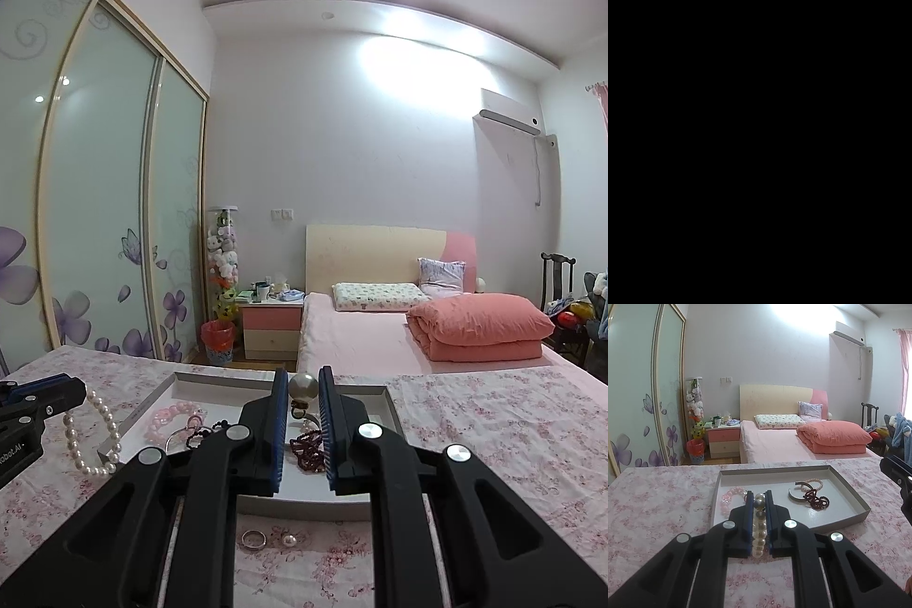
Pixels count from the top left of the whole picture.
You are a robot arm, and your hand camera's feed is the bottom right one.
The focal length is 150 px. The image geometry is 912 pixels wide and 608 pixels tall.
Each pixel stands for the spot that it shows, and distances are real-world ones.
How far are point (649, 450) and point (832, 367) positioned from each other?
298.1 centimetres

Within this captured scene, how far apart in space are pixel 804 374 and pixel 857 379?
1.259m

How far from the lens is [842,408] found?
98.22 inches

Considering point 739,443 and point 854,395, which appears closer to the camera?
point 739,443

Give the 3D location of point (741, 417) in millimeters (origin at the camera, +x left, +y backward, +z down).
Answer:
(276, -2213, -584)

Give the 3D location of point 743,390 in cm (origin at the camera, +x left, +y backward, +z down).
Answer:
(24.8, -207.0, -97.4)

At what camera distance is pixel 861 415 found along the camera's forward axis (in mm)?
2623

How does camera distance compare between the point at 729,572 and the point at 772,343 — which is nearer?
the point at 729,572

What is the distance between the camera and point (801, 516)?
0.951ft

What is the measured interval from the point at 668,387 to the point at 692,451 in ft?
3.010

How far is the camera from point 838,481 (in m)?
0.382

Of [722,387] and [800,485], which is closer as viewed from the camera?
[800,485]

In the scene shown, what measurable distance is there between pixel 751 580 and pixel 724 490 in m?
0.232

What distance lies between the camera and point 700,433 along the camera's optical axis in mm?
2047

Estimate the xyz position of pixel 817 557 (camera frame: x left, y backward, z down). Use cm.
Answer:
(-2.5, -5.0, 4.3)

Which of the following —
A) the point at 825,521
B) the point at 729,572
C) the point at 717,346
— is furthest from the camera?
the point at 717,346

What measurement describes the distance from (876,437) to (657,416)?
2.936 m

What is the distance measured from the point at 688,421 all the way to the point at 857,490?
88.40 inches

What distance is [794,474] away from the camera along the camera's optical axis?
41.6 centimetres

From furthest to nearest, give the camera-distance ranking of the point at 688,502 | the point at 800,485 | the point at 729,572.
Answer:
the point at 800,485, the point at 688,502, the point at 729,572

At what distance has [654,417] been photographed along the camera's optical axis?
1219mm

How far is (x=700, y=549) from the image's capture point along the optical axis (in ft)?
0.198

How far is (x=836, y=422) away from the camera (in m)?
1.417
